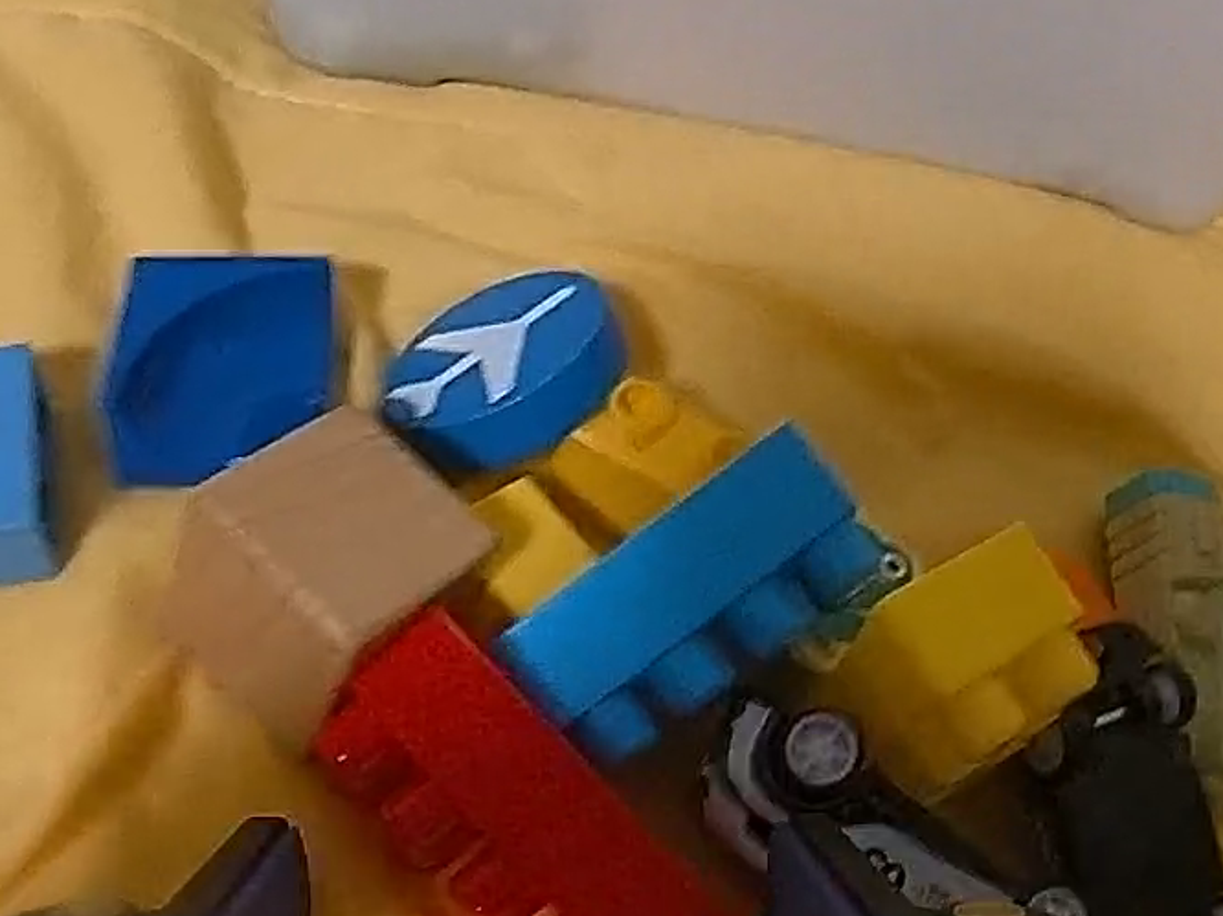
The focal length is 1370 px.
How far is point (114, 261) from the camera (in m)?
0.215
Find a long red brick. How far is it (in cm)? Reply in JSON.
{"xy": [586, 889], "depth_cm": 15.6}
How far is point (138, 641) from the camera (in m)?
0.179
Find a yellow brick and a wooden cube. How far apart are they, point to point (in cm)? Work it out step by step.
Yellow brick: at (974, 659), depth: about 16.6 cm
Wooden cube: at (324, 586), depth: about 16.3 cm
Difference across the image: about 8.1 cm
Depth difference = 16.6 - 16.3 = 0.3 cm
Total distance = sqrt(difference across the image^2 + depth difference^2) = sqrt(8.1^2 + 0.3^2) = 8.1 cm
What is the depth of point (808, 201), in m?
0.272
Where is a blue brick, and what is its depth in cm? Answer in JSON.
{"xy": [696, 595], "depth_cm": 17.1}
